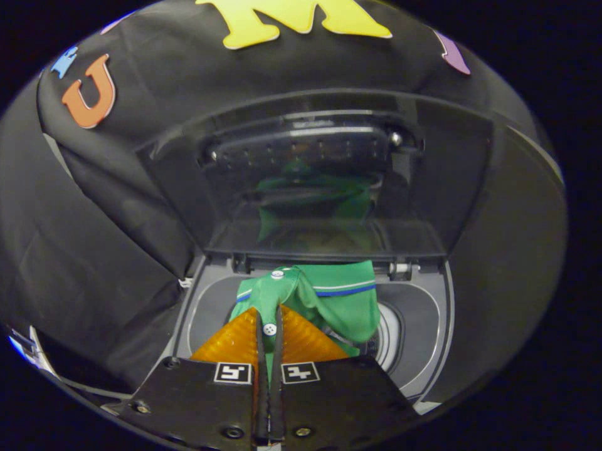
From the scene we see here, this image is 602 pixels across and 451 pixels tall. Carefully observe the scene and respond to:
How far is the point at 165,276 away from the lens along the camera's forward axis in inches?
32.46

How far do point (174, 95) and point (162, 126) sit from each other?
10.9 centimetres

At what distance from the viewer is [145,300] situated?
2.386 feet

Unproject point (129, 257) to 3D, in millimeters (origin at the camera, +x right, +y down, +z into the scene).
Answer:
(-738, 161, 633)

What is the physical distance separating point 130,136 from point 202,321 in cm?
59.5

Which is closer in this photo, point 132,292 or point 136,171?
point 136,171

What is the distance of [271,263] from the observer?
0.240m

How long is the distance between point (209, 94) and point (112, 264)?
84.2cm

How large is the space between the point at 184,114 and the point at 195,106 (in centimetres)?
4.0

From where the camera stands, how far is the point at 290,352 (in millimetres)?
78

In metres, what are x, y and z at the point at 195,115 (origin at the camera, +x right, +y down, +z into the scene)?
(-0.239, -0.309, 0.366)

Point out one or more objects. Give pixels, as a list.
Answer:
- dark glass lid [316, 181]
- green garment [340, 300]
- washing machine [416, 326]

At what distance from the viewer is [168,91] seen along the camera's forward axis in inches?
11.31

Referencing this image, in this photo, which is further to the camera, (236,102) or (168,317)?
(168,317)

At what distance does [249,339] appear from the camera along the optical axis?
88 millimetres

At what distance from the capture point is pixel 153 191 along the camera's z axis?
56.2 centimetres

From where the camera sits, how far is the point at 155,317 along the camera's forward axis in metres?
0.759

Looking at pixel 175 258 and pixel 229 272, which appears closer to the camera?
pixel 229 272
